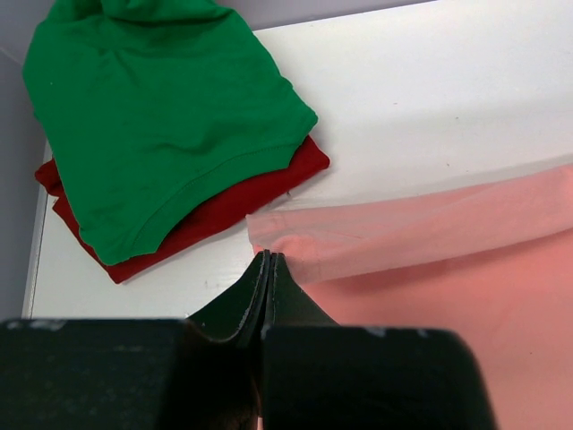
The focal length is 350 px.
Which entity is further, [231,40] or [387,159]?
[387,159]

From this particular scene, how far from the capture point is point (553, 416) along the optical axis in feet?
0.760

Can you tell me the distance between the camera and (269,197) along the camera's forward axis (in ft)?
0.955

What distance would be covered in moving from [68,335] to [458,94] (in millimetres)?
345

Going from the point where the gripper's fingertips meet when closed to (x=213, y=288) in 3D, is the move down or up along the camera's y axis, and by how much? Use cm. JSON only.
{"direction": "down", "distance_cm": 4.3}

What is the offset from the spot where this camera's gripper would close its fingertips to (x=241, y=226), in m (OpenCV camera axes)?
(-0.033, -0.010, 0.161)

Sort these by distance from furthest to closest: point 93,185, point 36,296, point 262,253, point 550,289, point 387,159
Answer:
point 36,296, point 387,159, point 93,185, point 550,289, point 262,253

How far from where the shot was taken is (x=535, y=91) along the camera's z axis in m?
0.294

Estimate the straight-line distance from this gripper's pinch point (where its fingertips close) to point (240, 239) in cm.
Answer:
16.2

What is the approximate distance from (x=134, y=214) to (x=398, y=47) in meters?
0.280

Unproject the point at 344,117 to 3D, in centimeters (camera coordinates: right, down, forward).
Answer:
(5.4, -9.1, 32.0)

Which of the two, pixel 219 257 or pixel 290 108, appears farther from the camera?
pixel 219 257

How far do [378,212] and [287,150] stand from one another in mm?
86

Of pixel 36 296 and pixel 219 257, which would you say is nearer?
pixel 219 257

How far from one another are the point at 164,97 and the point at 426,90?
22.6 cm

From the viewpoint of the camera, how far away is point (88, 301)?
319 millimetres

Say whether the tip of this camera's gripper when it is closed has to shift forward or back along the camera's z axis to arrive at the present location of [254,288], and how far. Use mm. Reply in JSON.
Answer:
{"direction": "back", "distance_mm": 48}

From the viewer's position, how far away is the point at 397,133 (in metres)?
0.307

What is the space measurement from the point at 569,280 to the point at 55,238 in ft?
1.455

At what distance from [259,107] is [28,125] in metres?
0.301

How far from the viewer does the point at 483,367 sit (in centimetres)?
24.6

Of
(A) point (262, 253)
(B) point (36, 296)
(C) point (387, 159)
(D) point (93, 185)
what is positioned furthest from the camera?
(B) point (36, 296)

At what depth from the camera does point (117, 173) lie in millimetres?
272

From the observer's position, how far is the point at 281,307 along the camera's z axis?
86 millimetres

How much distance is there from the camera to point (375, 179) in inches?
11.80

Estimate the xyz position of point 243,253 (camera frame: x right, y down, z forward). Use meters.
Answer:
(-0.036, 0.032, 0.304)

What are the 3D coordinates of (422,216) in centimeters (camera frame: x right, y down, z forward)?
(10.2, -0.1, 26.0)
